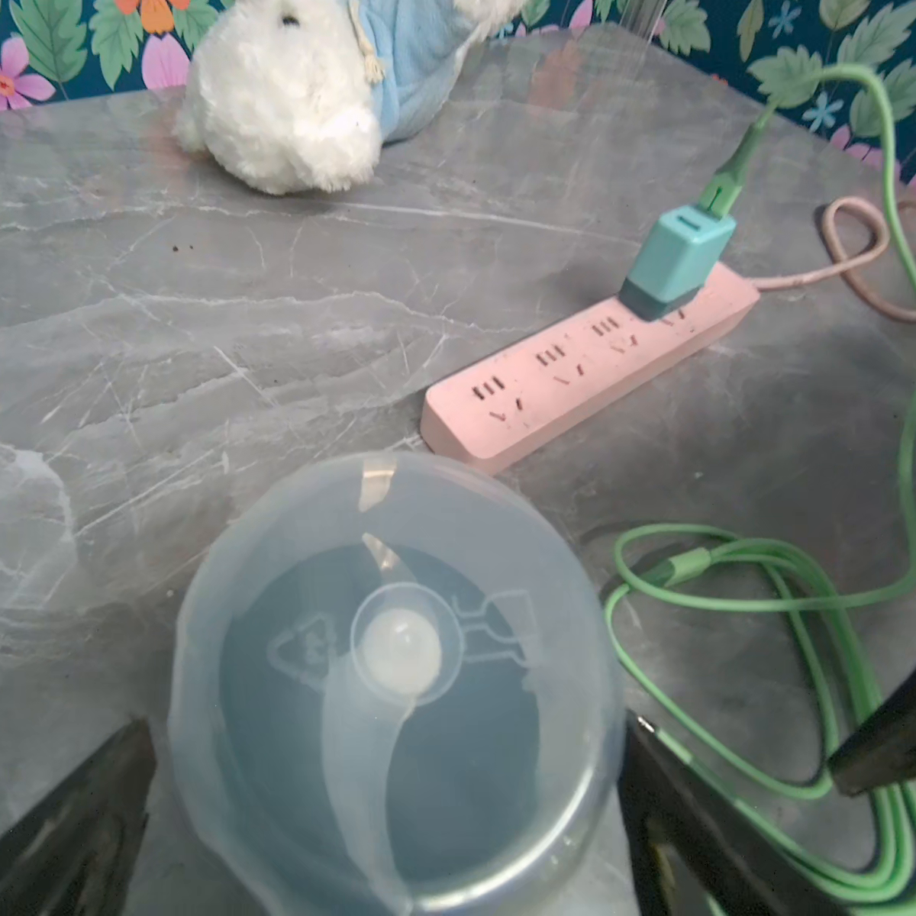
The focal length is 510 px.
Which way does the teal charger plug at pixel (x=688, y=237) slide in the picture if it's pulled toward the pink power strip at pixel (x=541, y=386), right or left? left
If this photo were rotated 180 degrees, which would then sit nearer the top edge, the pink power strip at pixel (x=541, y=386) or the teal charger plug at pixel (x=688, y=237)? the pink power strip
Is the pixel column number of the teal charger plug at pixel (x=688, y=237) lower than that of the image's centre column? no
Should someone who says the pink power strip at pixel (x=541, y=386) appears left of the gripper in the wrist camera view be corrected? yes
